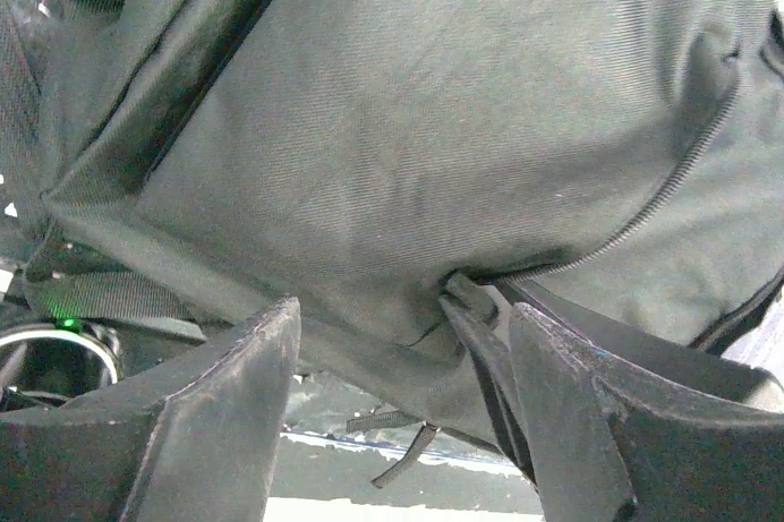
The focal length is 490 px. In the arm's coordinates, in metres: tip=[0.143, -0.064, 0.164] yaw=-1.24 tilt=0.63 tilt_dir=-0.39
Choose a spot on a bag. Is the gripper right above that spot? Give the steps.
Bag: pixel (335, 142)
Where the gripper would land: (345, 252)
Error right in the picture ≈ -0.002 m
Error up in the picture ≈ 0.043 m
Picture right, in the arm's axes = (cos(yaw), sin(yaw)) = (cos(-1.24), sin(-1.24)) = (0.325, -0.946)
Picture up, in the arm's axes = (-sin(yaw), cos(yaw)) = (0.946, 0.325)
Move = error right * picture right + error up * picture up = -0.002 * (0.325, -0.946) + 0.043 * (0.946, 0.325) = (0.040, 0.016) m
Target = tip + move = (0.143, -0.064) + (0.040, 0.016) = (0.183, -0.048) m
Length of the move = sqrt(0.040^2 + 0.016^2) = 0.043 m
Lined up (within 0.02 m)? 0.043 >= 0.02, so no
